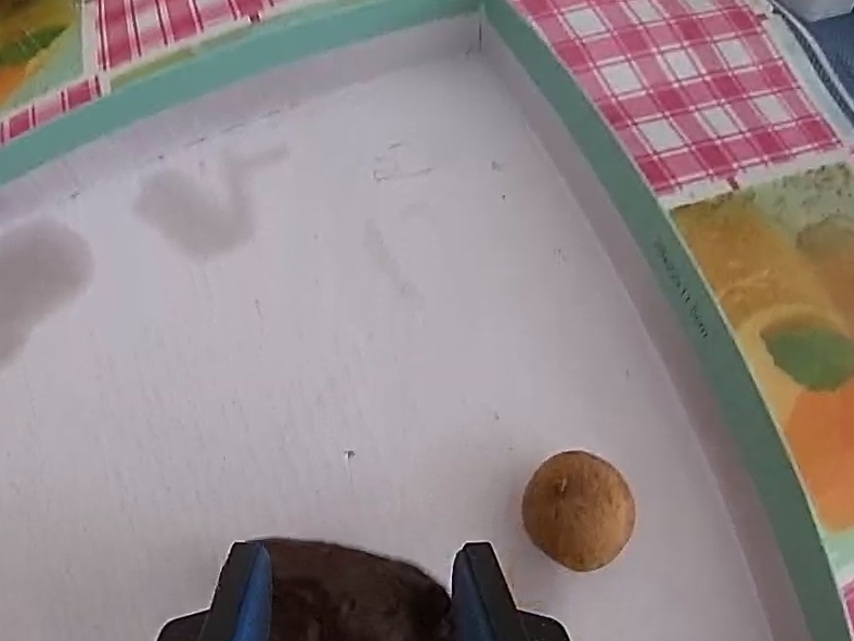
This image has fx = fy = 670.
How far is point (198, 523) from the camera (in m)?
0.161
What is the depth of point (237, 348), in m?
0.175
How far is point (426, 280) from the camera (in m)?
0.175
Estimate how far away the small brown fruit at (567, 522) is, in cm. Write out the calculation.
True size ≈ 2.4 cm
Opposite edges: (540, 550), (619, 471)
Apparent size = √((619 − 540)² + (550 − 471)²) = 112 px
Depth = focal length × true size / apparent size = 670 × 2.4 / 112 = 14.4 cm
